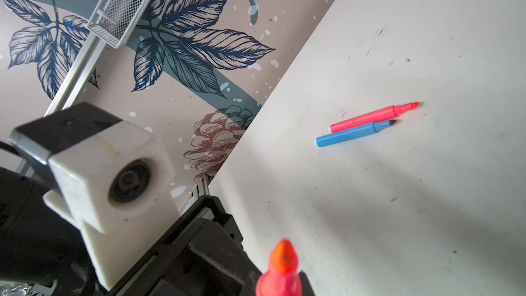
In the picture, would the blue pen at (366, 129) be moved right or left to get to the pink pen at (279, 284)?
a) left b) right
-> a) left
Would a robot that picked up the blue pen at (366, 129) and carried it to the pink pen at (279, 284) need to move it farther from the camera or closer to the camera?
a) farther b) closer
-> b) closer
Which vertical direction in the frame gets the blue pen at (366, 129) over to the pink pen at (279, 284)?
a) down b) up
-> a) down
